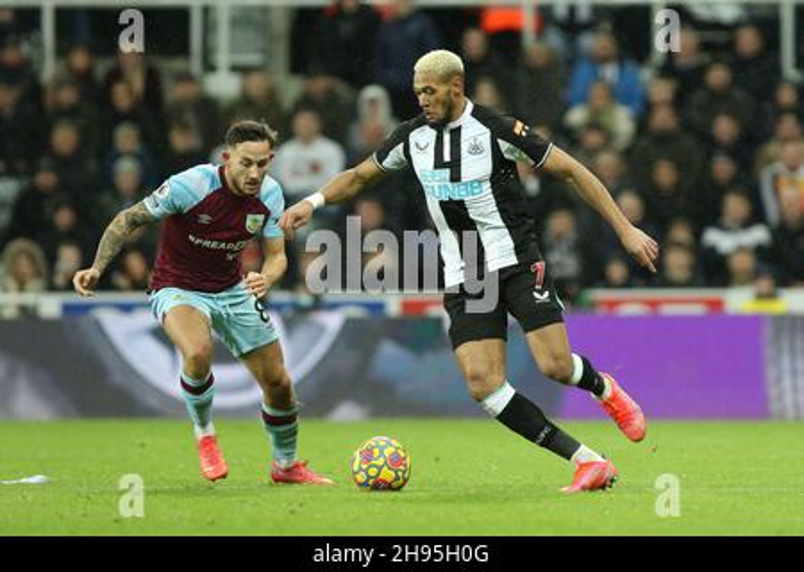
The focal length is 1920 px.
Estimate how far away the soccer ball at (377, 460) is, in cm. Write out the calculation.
Endpoints: (351, 464), (410, 464)
Physical span ~ 31.4 cm
Apparent span = 410 - 351 = 59 px
Depth = focal length * physical span / apparent span = 1920 * 31.4 / 59 = 1021.8 cm
